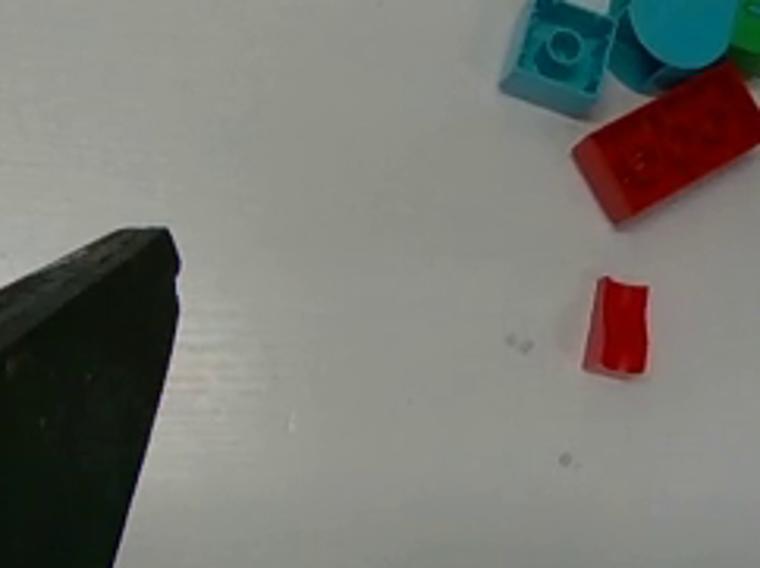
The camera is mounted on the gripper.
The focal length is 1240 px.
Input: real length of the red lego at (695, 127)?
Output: Approx. 2.6 inches
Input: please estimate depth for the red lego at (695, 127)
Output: Approx. 16.8 inches
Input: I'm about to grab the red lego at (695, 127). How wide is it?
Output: Approx. 1.2 inches
